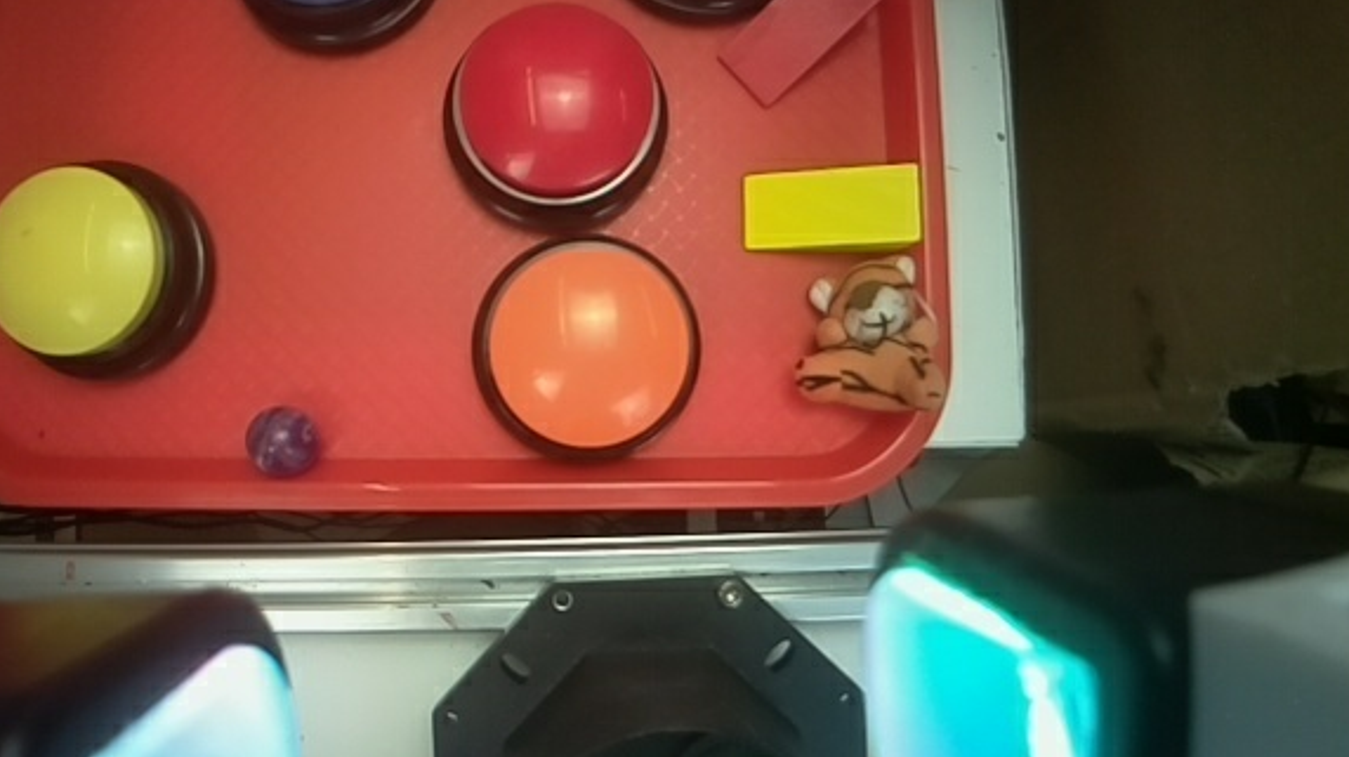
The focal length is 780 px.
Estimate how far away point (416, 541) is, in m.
0.31
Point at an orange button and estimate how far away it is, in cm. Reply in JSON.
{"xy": [583, 343], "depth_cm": 28.3}
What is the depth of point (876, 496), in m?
0.33
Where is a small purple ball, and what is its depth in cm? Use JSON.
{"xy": [284, 437], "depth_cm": 28.8}
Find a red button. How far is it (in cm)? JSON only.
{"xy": [557, 104], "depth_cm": 28.6}
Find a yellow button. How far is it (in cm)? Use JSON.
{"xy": [76, 262], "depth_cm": 27.4}
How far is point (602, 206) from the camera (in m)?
0.30
